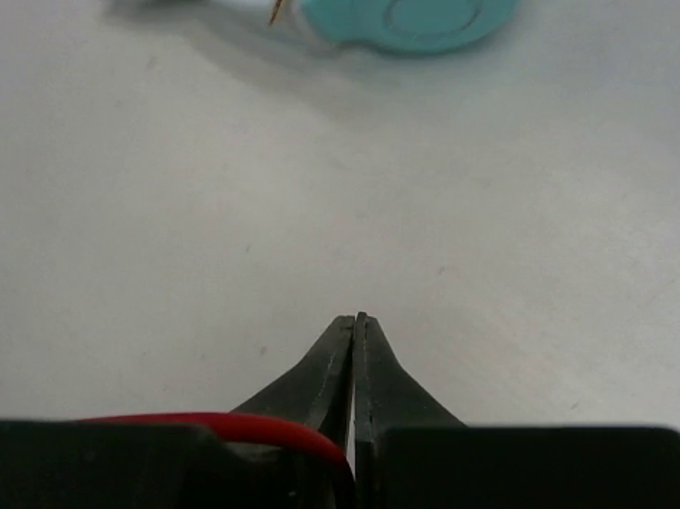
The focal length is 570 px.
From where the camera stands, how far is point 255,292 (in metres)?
0.219

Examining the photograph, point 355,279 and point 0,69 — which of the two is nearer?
point 355,279

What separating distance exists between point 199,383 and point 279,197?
78 mm

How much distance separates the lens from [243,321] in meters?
0.217

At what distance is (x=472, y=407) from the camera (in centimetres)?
19.0

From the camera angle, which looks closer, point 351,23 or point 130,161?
point 351,23

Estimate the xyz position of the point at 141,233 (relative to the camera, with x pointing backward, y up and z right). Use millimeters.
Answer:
(-238, 8, -81)

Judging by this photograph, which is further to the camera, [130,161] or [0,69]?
[0,69]

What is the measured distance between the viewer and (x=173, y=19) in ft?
0.881

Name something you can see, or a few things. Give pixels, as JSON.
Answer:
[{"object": "thin red cable", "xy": [249, 423]}]

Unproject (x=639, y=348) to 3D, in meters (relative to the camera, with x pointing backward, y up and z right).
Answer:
(-0.183, -0.032, 0.102)

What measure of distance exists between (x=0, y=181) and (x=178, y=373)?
0.417ft

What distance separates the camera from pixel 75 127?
26.1 cm

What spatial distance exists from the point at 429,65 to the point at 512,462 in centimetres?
22.2

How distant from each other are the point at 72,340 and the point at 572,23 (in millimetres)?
239

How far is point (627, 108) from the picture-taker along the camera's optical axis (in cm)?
20.9

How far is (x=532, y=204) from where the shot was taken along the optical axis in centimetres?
20.6

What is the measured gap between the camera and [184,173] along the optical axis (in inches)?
9.52
